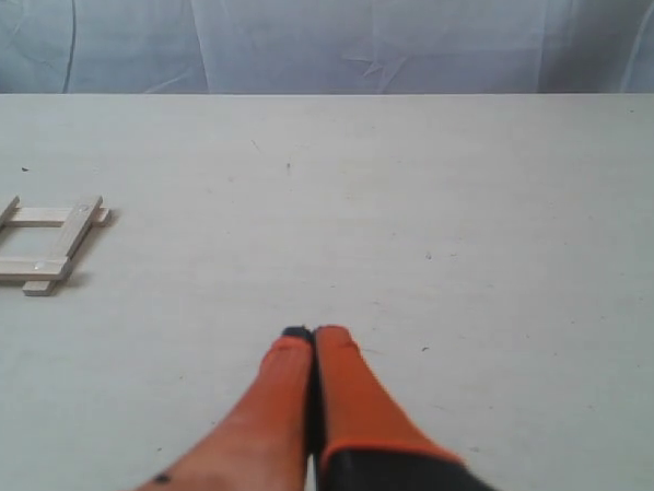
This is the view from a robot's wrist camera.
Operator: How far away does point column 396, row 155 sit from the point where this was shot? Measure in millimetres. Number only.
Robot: 536
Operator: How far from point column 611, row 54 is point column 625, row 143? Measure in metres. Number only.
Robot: 0.223
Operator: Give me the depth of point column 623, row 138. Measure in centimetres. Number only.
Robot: 55.0
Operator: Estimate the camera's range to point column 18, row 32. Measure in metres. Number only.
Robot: 0.766
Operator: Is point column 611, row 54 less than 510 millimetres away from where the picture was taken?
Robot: no
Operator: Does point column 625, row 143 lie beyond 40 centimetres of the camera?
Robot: yes
